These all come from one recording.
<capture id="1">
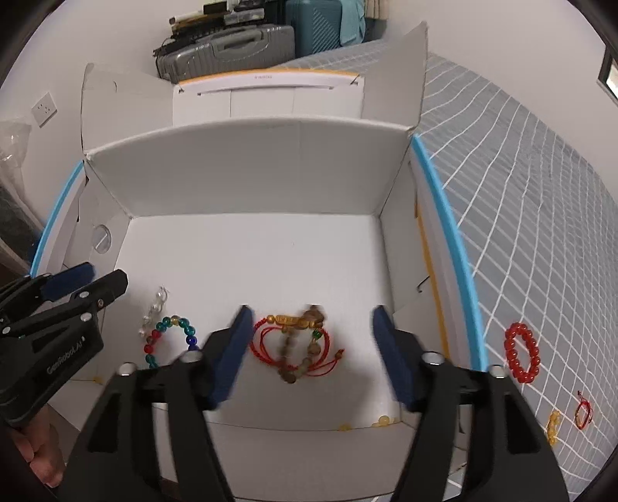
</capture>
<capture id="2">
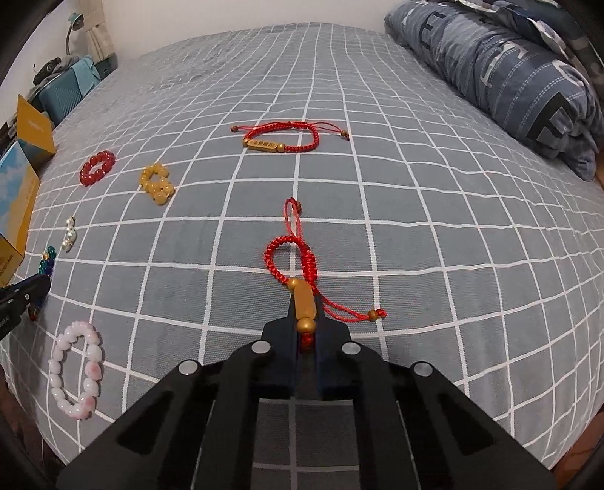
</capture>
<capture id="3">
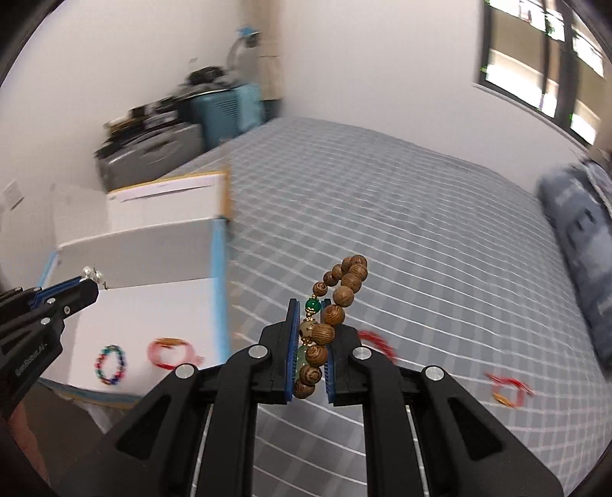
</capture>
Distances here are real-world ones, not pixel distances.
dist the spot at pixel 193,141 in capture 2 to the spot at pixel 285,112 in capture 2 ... 11.4 cm
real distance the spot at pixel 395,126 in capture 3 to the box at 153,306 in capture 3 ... 111.3 cm
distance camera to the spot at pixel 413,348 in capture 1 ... 7.9 cm
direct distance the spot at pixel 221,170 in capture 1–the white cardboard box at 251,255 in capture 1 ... 9.0 cm
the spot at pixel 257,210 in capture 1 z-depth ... 25.5 cm
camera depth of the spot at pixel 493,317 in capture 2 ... 11.3 cm
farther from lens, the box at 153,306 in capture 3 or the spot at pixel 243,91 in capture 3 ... the spot at pixel 243,91 in capture 3
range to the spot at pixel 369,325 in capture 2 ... 11.6 cm
